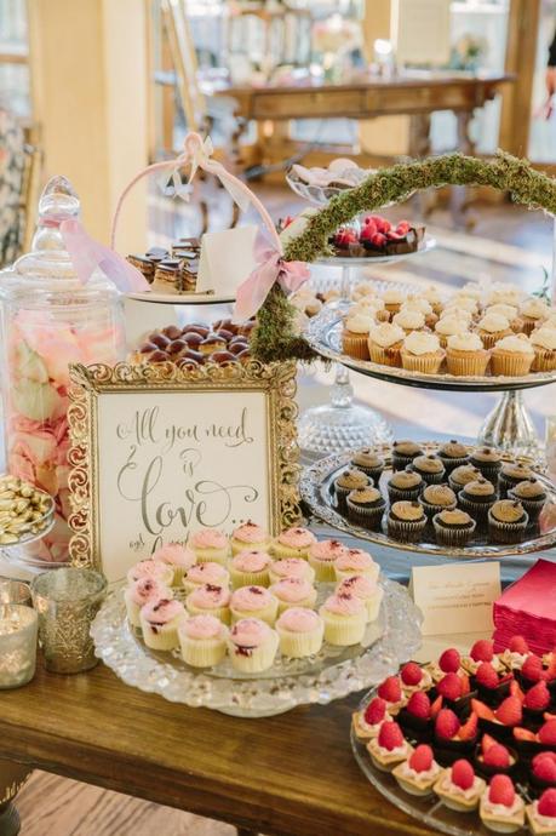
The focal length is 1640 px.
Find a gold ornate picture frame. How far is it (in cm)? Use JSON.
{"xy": [177, 454], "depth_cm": 176.2}
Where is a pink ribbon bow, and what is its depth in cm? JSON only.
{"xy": [267, 278], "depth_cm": 183.7}
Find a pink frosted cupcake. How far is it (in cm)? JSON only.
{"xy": [202, 641], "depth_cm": 154.6}
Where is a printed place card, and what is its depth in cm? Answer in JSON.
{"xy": [456, 596], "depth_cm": 176.2}
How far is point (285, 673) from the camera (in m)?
1.549
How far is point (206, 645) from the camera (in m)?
1.547
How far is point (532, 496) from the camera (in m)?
1.873
